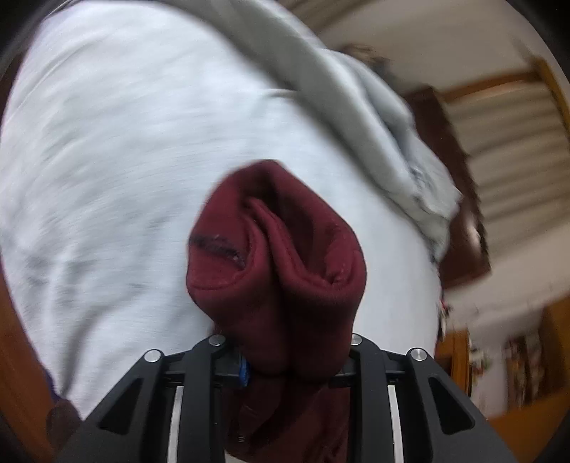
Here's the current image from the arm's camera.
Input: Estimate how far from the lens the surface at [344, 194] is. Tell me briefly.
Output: It's about 0.446m away.
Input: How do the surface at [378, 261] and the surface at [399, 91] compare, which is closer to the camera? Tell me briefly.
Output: Going with the surface at [378, 261].
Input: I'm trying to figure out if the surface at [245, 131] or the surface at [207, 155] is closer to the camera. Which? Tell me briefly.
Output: Going with the surface at [207, 155].
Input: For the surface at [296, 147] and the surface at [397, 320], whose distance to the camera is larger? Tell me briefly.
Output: The surface at [397, 320], by depth.
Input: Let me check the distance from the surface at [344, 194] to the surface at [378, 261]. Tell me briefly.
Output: Close to 0.203m.
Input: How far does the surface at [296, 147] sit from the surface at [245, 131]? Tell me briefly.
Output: ~0.134m
